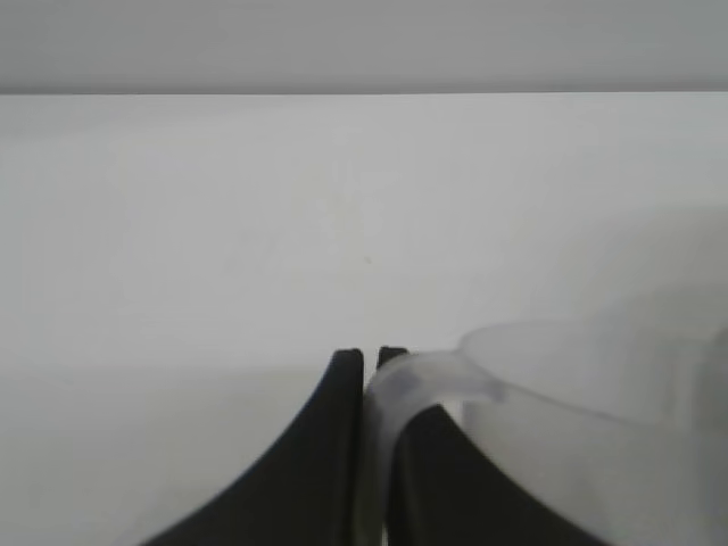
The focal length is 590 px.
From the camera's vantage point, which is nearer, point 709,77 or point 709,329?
point 709,329

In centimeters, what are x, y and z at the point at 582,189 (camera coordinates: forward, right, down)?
(29.7, 10.7, -3.5)

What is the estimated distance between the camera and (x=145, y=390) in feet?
0.678

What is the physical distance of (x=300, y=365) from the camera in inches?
8.43

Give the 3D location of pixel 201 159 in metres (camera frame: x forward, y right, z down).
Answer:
(0.320, -0.092, -0.053)

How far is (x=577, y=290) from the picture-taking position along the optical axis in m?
0.243

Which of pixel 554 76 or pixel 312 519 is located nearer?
pixel 312 519

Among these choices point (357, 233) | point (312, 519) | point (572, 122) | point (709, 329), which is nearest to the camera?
point (312, 519)

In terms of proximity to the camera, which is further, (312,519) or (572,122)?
(572,122)

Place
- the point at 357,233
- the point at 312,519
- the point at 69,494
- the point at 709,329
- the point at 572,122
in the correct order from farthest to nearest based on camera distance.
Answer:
the point at 572,122
the point at 357,233
the point at 709,329
the point at 69,494
the point at 312,519

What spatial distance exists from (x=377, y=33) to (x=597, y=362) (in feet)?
0.821

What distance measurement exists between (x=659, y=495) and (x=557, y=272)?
3.81 inches

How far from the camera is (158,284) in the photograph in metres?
0.247

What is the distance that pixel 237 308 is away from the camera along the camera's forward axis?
23.6 centimetres

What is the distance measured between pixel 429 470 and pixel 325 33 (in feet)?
1.116

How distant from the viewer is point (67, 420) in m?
0.198

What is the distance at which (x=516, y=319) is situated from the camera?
231mm

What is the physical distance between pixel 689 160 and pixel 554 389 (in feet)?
0.594

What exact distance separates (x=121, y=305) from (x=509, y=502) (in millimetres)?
205

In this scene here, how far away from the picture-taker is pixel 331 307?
23.6 cm

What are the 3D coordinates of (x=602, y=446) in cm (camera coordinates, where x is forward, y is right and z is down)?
(19.2, 7.5, 6.1)

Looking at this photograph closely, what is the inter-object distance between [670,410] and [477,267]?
0.090 m

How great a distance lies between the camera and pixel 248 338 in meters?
0.224
